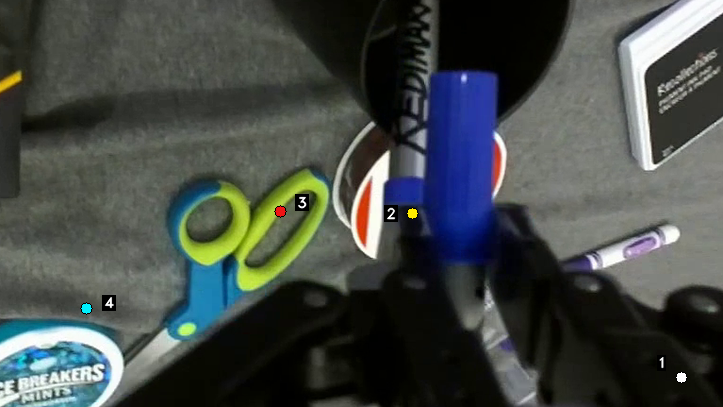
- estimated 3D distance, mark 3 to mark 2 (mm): 220
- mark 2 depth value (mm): 161
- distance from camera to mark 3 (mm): 373
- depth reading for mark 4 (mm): 353
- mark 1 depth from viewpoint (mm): 96
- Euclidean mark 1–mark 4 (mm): 318
